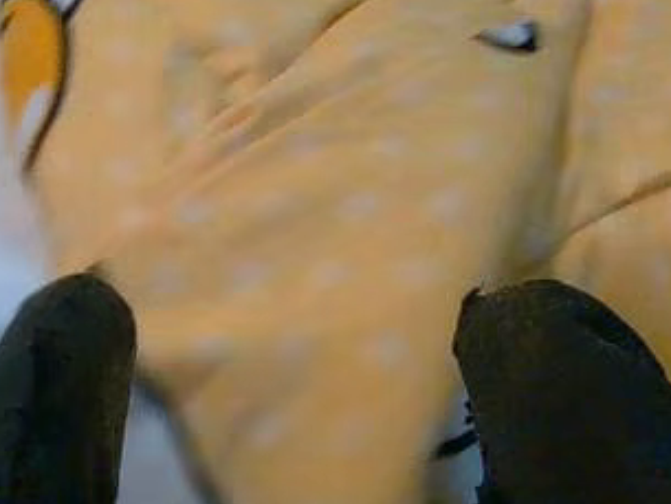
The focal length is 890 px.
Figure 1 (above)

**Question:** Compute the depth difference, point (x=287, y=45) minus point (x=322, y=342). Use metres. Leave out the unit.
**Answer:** 0.090

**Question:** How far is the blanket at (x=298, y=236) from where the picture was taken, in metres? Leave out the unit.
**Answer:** 0.281

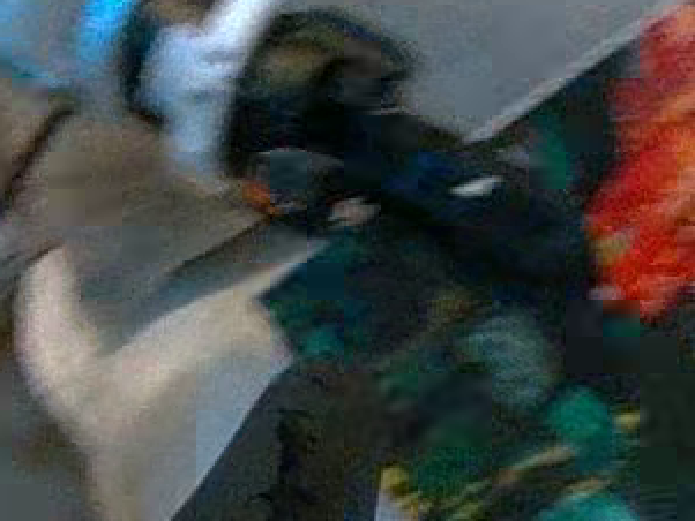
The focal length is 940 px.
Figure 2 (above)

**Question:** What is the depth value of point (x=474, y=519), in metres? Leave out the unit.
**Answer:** 0.272

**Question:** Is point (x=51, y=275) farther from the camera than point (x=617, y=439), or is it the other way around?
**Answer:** point (x=51, y=275)

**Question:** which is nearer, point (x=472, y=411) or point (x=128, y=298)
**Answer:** point (x=472, y=411)

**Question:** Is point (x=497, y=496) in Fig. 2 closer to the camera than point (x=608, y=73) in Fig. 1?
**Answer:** yes

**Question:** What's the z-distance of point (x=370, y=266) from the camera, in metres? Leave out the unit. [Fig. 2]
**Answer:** 0.284

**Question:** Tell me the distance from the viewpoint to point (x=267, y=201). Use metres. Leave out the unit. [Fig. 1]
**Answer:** 0.288

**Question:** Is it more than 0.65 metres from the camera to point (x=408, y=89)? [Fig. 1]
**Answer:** no

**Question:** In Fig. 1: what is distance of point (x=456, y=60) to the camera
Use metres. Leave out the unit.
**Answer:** 0.331

